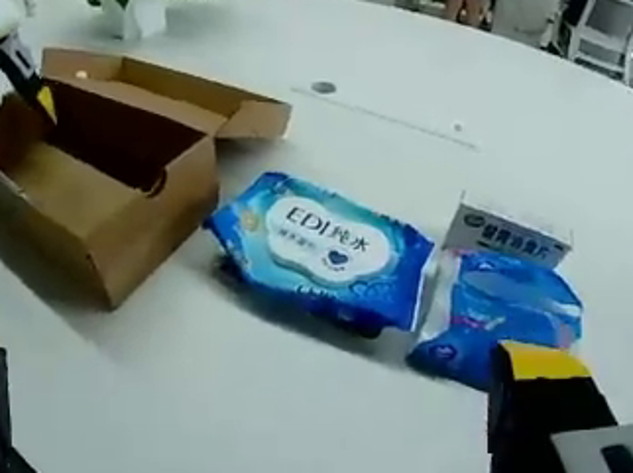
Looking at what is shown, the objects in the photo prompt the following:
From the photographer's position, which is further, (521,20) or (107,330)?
(521,20)

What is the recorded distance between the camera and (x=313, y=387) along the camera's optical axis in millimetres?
291

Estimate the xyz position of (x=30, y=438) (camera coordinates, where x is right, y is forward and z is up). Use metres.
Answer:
(-0.194, 0.222, -0.159)

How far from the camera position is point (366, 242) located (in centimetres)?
34.5

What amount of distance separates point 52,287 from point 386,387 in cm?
29.3

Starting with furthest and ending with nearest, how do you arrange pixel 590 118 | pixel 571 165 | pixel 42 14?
1. pixel 42 14
2. pixel 590 118
3. pixel 571 165

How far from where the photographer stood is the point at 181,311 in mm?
322

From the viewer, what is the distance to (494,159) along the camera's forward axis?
20.20 inches

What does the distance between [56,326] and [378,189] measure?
34.9cm

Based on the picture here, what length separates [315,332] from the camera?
324 millimetres

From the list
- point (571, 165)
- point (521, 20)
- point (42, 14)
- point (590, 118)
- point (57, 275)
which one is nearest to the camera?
point (57, 275)

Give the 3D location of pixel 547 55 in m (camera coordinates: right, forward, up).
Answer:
(0.613, 0.869, 0.423)

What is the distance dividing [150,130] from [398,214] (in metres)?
0.27

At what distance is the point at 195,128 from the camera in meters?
0.35

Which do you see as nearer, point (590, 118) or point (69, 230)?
point (69, 230)

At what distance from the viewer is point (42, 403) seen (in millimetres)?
243

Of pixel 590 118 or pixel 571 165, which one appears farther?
pixel 590 118

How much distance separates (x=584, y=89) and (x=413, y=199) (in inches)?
25.51

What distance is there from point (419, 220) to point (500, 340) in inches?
6.90

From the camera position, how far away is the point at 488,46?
849mm

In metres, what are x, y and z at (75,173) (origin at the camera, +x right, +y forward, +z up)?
(-0.278, 0.419, 0.067)

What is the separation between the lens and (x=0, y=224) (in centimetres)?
35.3

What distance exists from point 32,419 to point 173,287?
0.543 ft
